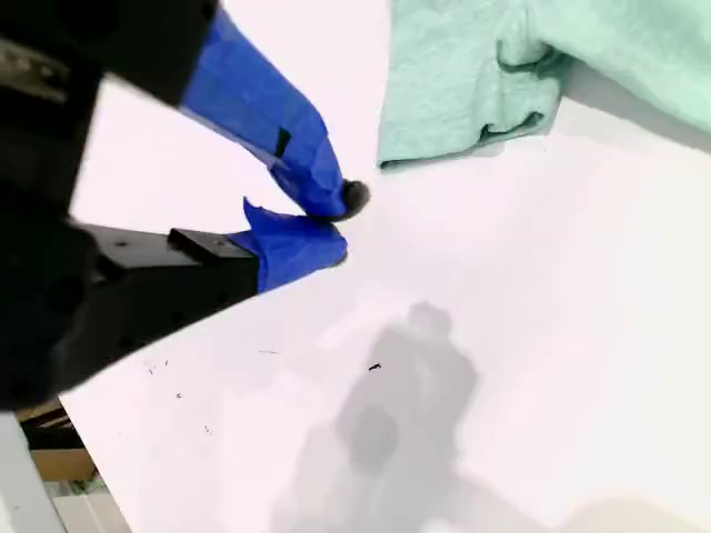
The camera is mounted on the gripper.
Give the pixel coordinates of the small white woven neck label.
No small white woven neck label in this image.
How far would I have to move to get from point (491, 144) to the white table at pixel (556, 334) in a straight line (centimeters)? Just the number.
7.5
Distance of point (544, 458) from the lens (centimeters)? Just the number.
13.9
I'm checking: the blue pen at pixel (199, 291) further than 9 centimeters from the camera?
No blue pen in view.
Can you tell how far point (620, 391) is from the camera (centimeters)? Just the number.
13.3
